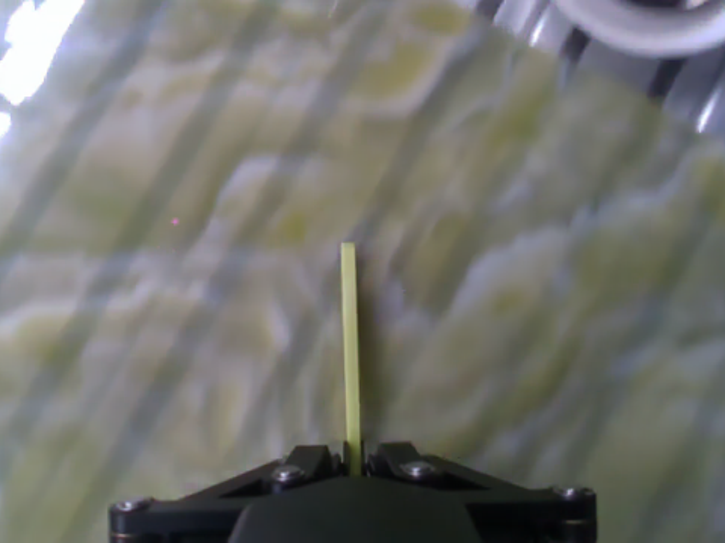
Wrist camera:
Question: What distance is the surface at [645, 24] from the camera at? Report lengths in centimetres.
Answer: Approximately 26.5 centimetres

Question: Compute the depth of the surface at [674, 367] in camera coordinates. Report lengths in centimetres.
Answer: Approximately 27.6 centimetres

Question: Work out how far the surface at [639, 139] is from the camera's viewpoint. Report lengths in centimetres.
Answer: Approximately 27.9 centimetres

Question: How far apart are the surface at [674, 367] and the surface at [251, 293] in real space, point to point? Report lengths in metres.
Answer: Approximately 0.172 metres

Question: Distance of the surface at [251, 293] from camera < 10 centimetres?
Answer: No

